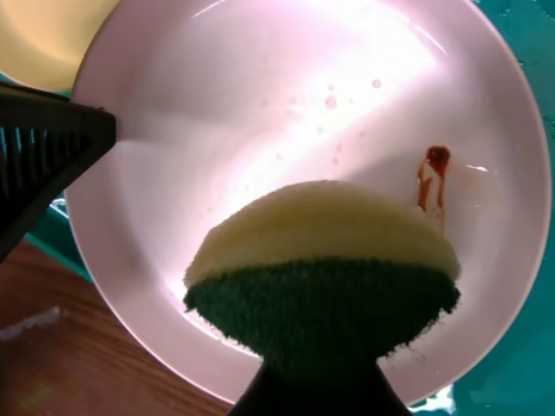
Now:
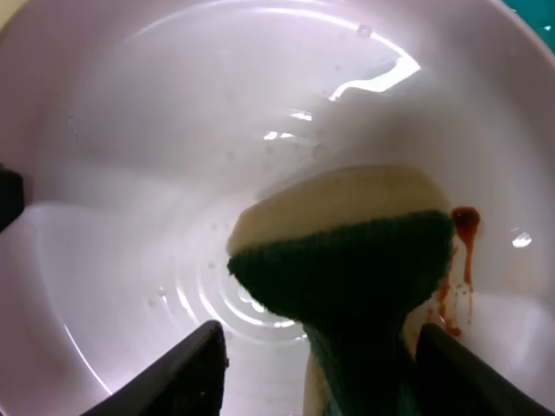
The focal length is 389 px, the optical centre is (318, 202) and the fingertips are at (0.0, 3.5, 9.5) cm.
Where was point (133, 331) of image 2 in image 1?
[185, 239]
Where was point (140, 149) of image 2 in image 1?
[197, 100]
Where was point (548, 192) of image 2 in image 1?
[499, 141]
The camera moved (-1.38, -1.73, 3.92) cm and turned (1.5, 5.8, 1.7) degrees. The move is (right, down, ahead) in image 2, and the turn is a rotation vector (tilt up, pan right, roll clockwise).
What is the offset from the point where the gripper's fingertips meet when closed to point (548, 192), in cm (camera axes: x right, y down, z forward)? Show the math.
Same point in image 1: (499, 141)
Lens distortion: small
With the camera's turn undone = (499, 141) rotated by (-1.5, -5.8, -1.7) degrees = (451, 149)
Shift in x = 451 - 548 = -97 px
Pixels from centre = 451 - 318 = 133 px
Depth = (focal length * move right - pixels from centre * move ahead) / shift = (389 * (-1.38) - 133 * 3.92) / (-97) = (-536.82 - 521.36) / (-97) = -1058.18 / (-97) = 10.9 cm
Right of the camera = (x - centre x) * depth / focal length = (548 - 318) * 10.9 / 389 = 6.4 cm
Down from the camera = (y - centre y) * depth / focal length = (192 - 202) * 10.9 / 389 = -0.3 cm
From the fingertips = (right, down, depth) - fingertips = (6.4, -0.3, 10.9) - (0.0, 3.5, 9.5) = (6.4, -3.8, 1.4) cm
Between the fingers? no
